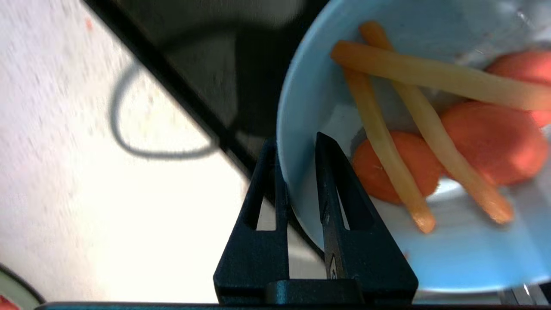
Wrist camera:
**Question:** From where this photo was taken, how far away is point column 77, row 205? No need to be exact.
**Answer:** The depth is 289 mm.

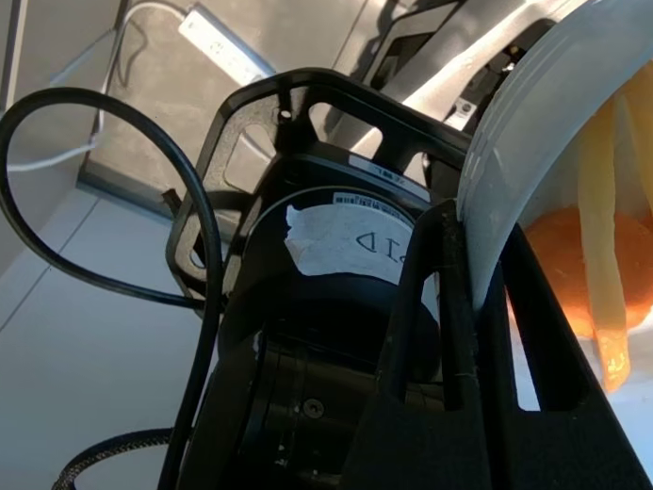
**Question:** From where this photo was taken, how far away is point column 255, row 64? No need to be exact.
**Answer:** The depth is 1176 mm.

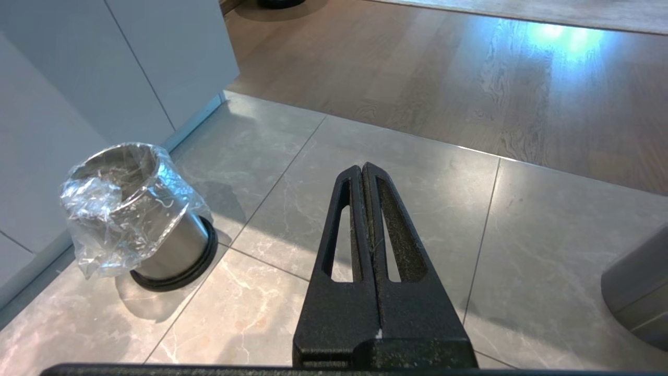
**Question:** From where this photo was taken, how far away is point column 547, row 200? No need to be exact.
**Answer:** The depth is 896 mm.

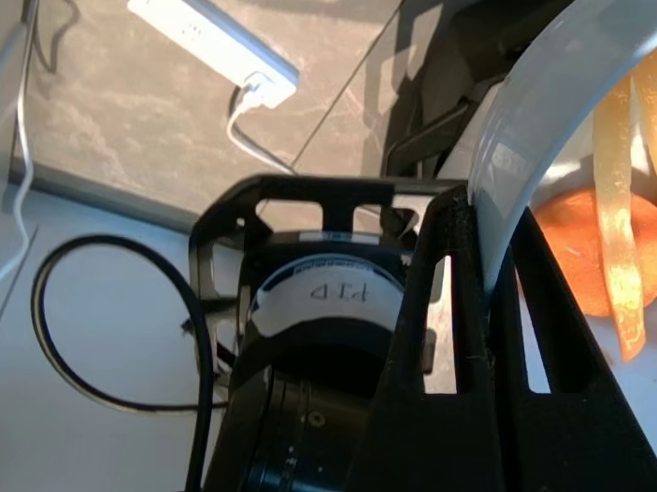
**Question:** From where this photo was taken, how far away is point column 55, row 295? No need to be exact.
**Answer:** The depth is 959 mm.

